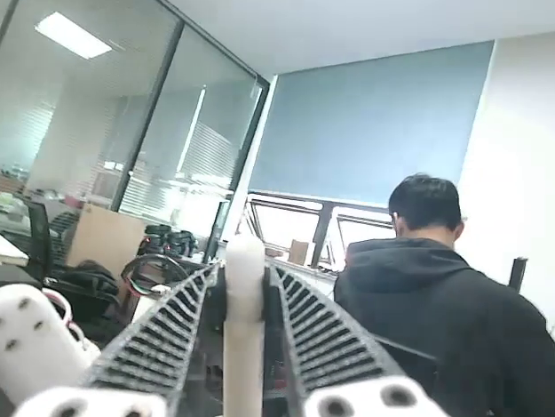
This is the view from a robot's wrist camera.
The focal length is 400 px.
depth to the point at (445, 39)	253 centimetres.
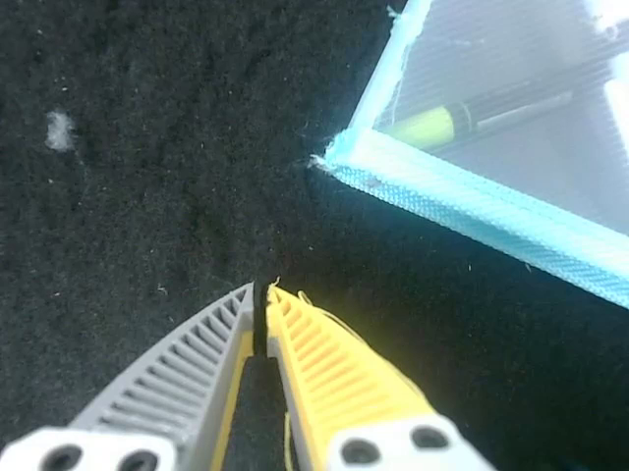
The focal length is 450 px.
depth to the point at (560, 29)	14 centimetres.
